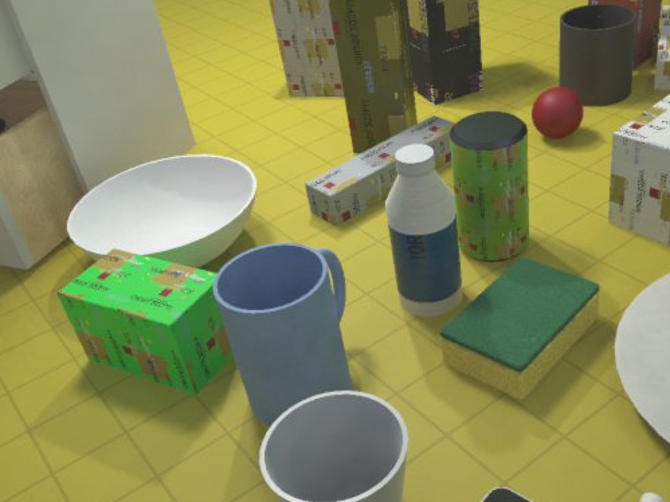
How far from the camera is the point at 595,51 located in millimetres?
888

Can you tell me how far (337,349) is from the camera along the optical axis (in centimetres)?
57.0

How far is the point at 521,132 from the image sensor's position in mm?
648

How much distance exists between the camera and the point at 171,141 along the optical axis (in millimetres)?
966

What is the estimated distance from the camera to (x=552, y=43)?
1.103 meters

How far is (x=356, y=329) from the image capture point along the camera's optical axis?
2.175 ft

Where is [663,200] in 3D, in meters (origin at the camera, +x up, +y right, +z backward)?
(0.044, 0.287, -0.666)

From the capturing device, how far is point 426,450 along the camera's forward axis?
0.543m

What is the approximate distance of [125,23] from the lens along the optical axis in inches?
34.45

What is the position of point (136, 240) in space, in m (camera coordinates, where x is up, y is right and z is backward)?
(0.010, -0.204, -0.827)

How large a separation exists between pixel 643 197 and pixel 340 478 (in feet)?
1.223

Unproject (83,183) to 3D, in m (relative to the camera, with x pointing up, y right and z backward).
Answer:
(0.071, -0.263, -0.849)

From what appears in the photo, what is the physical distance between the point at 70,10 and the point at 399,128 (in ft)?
1.178

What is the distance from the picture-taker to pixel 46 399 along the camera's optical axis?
65.6 cm

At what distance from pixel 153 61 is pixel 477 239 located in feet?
1.486
